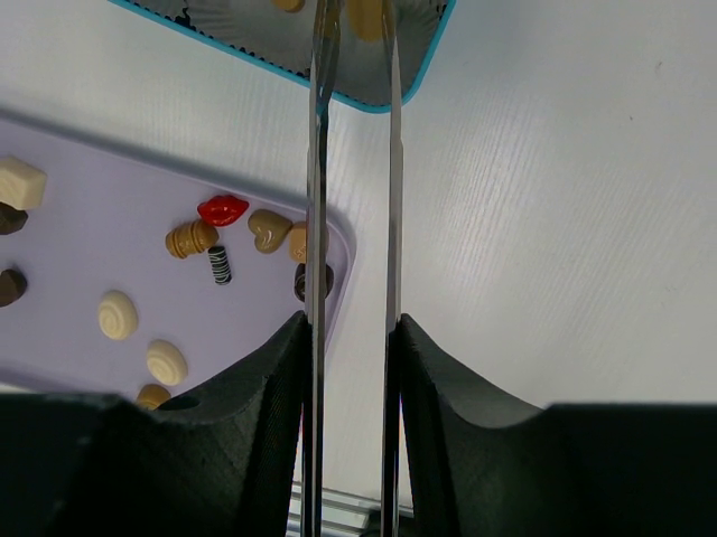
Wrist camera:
Which way should the gripper drift, left or right, to steer clear of the lavender tray seen at [93, 239]?
A: left
B: right
B
Bucketing x into two bins where bin 0 is the left half, which does the tan chocolate seen at [193, 237] fall in, column 0 or column 1?
A: column 0
B: column 1
A
